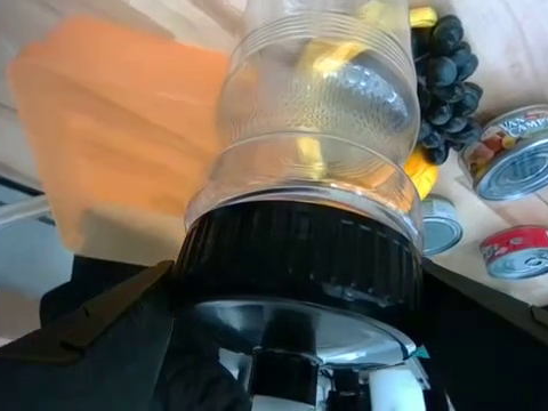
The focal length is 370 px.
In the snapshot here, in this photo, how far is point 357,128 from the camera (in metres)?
0.105

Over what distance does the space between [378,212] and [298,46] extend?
2.42 inches

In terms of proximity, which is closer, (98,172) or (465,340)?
(465,340)

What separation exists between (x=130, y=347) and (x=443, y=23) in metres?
0.254

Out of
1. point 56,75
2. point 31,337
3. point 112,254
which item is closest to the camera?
point 31,337

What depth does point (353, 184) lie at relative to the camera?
9.0 cm

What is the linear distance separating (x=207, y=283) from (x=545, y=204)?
462mm

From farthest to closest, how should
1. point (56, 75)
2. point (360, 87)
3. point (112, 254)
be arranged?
point (112, 254)
point (56, 75)
point (360, 87)

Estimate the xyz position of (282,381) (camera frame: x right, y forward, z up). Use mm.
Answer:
(2, 82, -39)

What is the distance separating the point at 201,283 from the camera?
3.15 inches

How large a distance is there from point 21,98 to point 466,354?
285mm

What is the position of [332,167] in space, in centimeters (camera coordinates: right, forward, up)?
(1.4, 9.2, 0.9)

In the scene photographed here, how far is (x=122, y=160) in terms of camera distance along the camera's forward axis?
1.179ft

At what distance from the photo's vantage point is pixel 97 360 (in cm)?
6.1

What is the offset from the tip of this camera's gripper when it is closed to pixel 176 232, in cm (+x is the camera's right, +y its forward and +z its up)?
(-12.9, 35.1, -1.4)

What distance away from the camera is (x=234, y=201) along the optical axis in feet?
0.291

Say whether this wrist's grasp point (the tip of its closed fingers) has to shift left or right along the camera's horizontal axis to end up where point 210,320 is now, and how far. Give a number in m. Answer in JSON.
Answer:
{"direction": "left", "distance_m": 0.021}

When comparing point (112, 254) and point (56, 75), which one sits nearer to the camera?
point (56, 75)

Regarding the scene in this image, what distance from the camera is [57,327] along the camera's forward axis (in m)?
0.064

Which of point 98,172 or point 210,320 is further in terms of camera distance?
point 98,172

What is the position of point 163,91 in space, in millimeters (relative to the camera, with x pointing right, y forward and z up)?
(-88, 293, 91)

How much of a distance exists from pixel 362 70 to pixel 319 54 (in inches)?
0.55

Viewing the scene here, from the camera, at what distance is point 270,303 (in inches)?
2.96

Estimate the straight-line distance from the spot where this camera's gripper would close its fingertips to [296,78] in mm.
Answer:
58

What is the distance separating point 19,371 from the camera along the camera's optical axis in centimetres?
4.4

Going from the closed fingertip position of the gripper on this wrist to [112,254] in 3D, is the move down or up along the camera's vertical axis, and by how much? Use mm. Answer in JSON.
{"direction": "down", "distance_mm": 34}

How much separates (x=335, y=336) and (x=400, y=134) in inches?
2.66
